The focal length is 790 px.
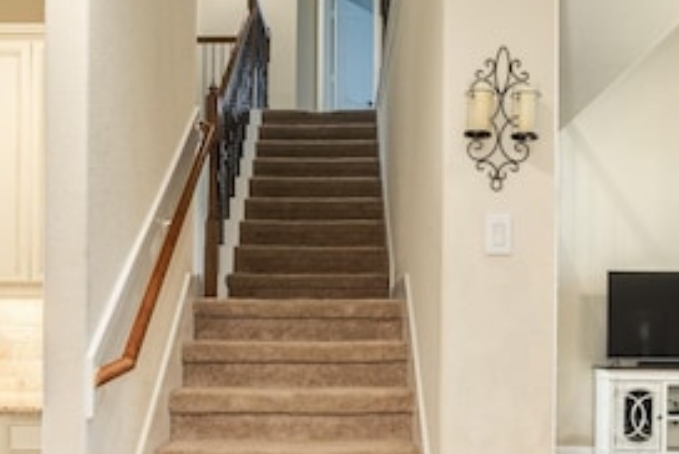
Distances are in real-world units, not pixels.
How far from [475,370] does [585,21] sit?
1983 mm

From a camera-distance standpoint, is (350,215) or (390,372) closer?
(390,372)

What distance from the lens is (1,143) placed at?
3.39 meters

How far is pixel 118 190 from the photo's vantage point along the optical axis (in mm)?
2510

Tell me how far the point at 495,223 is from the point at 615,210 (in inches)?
219

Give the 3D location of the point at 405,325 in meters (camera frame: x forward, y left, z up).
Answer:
(3.65, -0.31, -0.47)

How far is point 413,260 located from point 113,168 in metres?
1.52

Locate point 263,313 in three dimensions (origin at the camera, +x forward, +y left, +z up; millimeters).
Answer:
(3855, 373, -433)

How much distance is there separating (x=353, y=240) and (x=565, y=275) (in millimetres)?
3169

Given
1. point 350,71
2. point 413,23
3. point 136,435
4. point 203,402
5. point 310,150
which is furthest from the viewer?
point 350,71

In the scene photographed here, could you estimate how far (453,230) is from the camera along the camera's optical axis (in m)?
2.50

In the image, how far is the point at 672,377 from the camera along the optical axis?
6.95m

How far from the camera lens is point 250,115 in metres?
6.94

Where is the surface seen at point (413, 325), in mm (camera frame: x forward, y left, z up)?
(3378, -315, -433)

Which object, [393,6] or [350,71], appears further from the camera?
[350,71]

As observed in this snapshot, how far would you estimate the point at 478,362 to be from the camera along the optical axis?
243 centimetres

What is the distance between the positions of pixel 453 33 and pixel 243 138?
12.6 feet

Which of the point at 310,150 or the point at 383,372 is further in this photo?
the point at 310,150

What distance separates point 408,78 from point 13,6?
188 cm

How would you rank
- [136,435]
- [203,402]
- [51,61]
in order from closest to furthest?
[51,61] → [136,435] → [203,402]

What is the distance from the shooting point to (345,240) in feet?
17.0

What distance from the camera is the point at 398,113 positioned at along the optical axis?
4596 millimetres

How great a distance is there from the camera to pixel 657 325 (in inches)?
283
